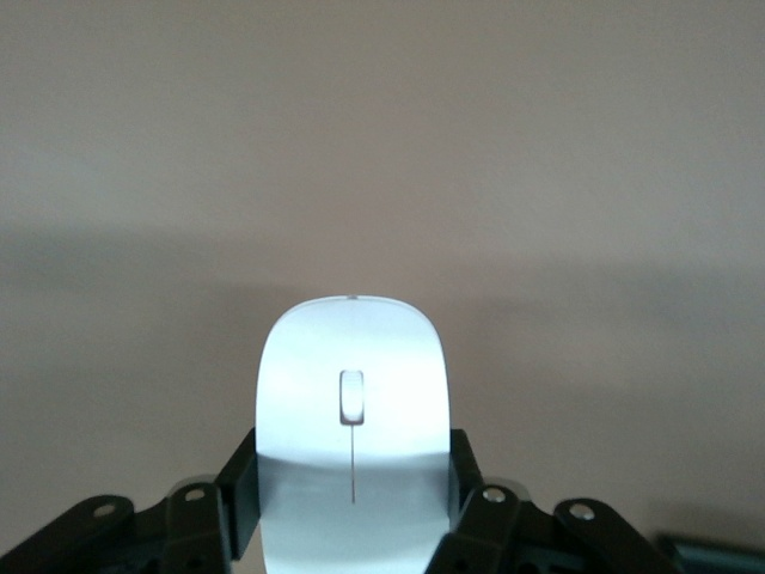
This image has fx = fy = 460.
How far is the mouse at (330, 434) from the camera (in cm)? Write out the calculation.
Actual size ≈ 5.7 cm
Edge pixels: (256, 434), (448, 434)
Apparent size = 448 - 256 = 192 px
Depth = focal length * actual size / apparent size = 460 * 5.7 / 192 = 13.7 cm
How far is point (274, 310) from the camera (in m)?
0.24
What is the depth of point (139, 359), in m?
0.24
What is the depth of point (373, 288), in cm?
24.0
